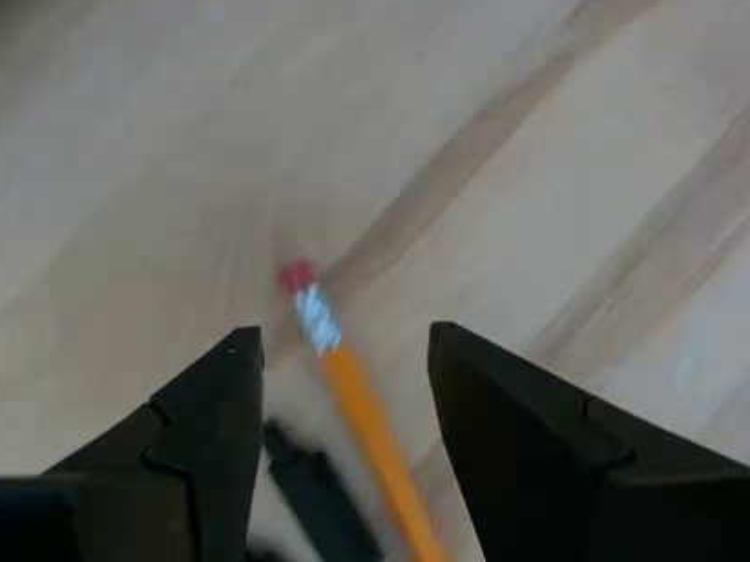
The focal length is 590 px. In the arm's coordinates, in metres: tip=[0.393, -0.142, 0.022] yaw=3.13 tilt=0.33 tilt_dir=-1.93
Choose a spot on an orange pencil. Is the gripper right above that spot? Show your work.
Orange pencil: at (336, 389)
Going straight down, the gripper lands at: (319, 318)
Error right in the image ≈ 0.004 m
Error up in the image ≈ -0.016 m
Image right, in the arm's axes = (cos(yaw), sin(yaw)) = (cos(3.13), sin(3.13)) = (-1.000, 0.012)
Image up, in the arm's axes = (-sin(yaw), cos(yaw)) = (-0.012, -1.000)
Move = error right * image right + error up * image up = 0.004 * (-1.000, 0.012) + (-0.016) * (-0.012, -1.000) = (-0.004, 0.016) m
Target = tip + move = (0.393, -0.142) + (-0.004, 0.016) = (0.389, -0.126) m
Length of the move = sqrt((-0.004)^2 + 0.016^2) = 0.016 m
Lined up (within 0.02 m)? 0.016 < 0.02, so yes
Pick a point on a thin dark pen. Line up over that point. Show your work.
Thin dark pen: at (311, 471)
Going straight down, the gripper lands at: (319, 318)
Error right in the image ≈ -0.003 m
Error up in the image ≈ -0.035 m
Image right, in the arm's axes = (cos(yaw), sin(yaw)) = (cos(3.13), sin(3.13)) = (-1.000, 0.012)
Image up, in the arm's axes = (-sin(yaw), cos(yaw)) = (-0.012, -1.000)
Move = error right * image right + error up * image up = -0.003 * (-1.000, 0.012) + (-0.035) * (-0.012, -1.000) = (0.003, 0.035) m
Target = tip + move = (0.393, -0.142) + (0.003, 0.035) = (0.396, -0.107) m
Length of the move = sqrt(0.003^2 + 0.035^2) = 0.035 m
Lined up to begin with (within 0.02 m)? 0.035 >= 0.02, so no
